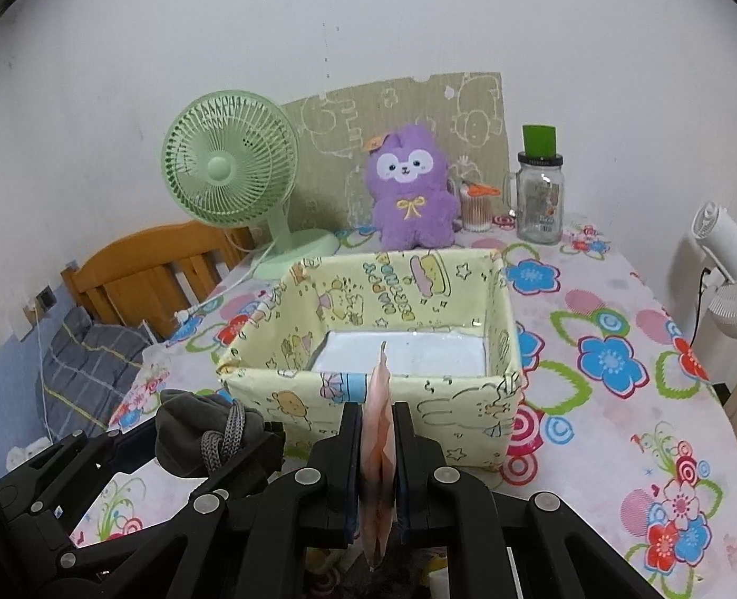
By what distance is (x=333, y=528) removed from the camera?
0.06m

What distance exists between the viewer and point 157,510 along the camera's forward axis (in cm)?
20.8

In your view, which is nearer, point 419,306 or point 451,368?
point 451,368

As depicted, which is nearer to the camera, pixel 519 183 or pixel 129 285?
pixel 519 183

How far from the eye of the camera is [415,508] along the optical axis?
0.06 m

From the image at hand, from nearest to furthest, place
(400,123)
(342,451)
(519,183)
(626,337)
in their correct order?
(342,451)
(626,337)
(519,183)
(400,123)

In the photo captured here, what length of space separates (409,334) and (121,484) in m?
0.36

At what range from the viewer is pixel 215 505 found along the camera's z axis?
5.8cm

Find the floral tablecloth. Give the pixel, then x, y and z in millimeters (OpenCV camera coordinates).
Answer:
(613, 349), at (249, 45, 259)

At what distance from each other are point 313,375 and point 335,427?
0.151ft

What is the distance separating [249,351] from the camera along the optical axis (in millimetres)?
236

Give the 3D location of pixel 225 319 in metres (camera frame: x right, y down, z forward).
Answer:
(-0.218, 0.028, 0.463)

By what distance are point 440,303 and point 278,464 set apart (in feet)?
0.71

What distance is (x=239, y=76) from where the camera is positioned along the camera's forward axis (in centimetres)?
50.6

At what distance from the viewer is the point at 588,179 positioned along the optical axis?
50.0 centimetres

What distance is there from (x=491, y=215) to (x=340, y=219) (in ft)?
0.99

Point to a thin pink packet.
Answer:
(377,434)

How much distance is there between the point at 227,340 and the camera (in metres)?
0.41

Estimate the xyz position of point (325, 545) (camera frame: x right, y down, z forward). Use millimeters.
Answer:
(-10, 56, 59)
